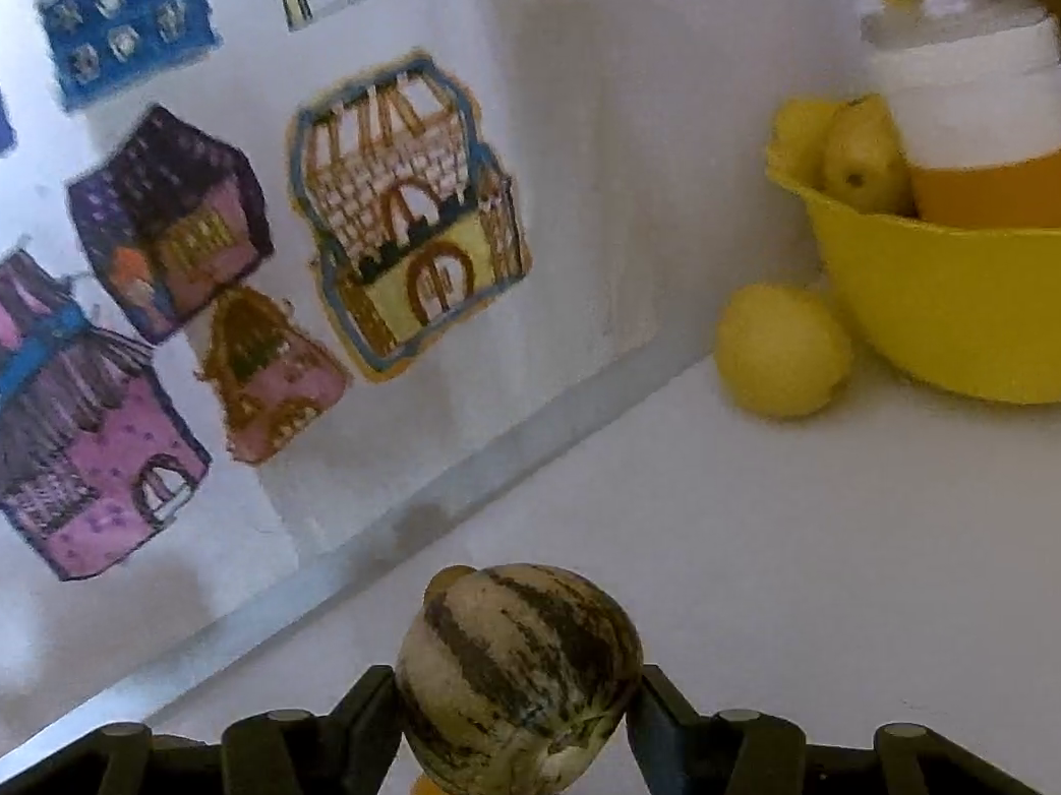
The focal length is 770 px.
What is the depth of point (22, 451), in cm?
21.6
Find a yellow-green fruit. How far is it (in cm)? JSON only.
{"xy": [785, 349], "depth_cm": 28.4}
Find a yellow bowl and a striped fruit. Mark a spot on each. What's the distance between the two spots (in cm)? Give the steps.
Yellow bowl: pixel (1022, 316), depth: about 21.9 cm
Striped fruit: pixel (519, 665), depth: about 11.8 cm
Gap across the image: about 20.0 cm
Depth gap = 21.9 - 11.8 = 10.1 cm
Straight-line distance = sqrt(gap across the image^2 + depth gap^2) = sqrt(20.0^2 + 10.1^2) = 22.4 cm
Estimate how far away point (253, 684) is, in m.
0.289
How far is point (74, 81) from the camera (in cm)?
17.5
